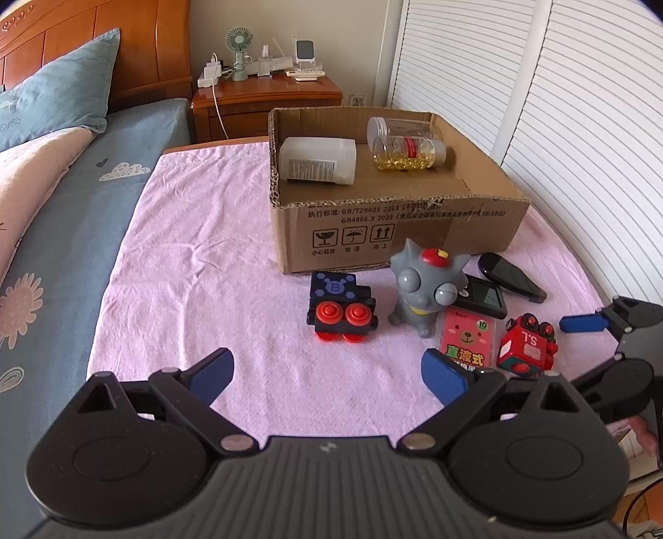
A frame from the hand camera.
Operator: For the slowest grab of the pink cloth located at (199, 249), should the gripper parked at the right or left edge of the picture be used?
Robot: Right.
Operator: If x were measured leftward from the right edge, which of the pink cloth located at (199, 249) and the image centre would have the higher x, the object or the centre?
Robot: The object.
